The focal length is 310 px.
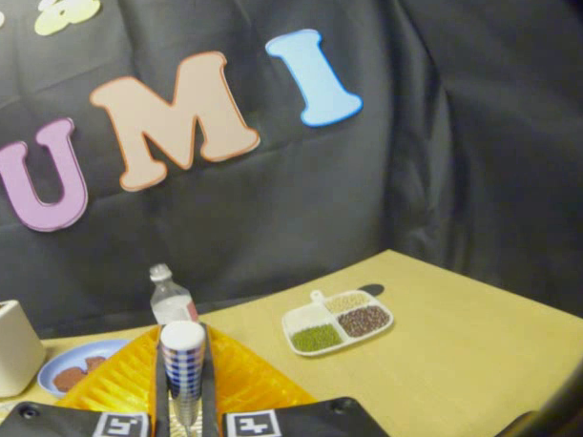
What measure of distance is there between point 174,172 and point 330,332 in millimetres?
558

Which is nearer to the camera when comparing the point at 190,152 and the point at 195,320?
the point at 195,320

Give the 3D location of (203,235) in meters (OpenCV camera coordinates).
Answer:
(-0.218, 0.049, 0.760)

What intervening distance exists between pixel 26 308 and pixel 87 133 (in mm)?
648

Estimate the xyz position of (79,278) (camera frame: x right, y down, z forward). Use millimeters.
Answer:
(-564, 200, 698)

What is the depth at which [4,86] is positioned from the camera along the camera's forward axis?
56.7cm

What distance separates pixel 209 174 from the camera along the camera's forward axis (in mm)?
744

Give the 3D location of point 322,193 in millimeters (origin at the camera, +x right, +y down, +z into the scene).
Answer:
(80, -70, 774)

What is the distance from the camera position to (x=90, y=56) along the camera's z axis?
636 millimetres

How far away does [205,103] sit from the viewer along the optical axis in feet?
2.361

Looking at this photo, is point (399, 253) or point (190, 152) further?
point (399, 253)

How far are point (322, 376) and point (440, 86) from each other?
914 mm

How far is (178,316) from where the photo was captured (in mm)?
399

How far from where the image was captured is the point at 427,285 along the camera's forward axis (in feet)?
1.833

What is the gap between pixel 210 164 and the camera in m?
0.741

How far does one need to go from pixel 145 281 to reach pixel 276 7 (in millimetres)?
985

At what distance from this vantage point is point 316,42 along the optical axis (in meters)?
0.741

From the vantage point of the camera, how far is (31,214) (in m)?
0.642

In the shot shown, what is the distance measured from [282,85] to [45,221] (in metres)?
0.778

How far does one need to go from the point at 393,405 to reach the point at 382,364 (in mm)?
86

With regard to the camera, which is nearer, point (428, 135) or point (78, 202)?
point (78, 202)
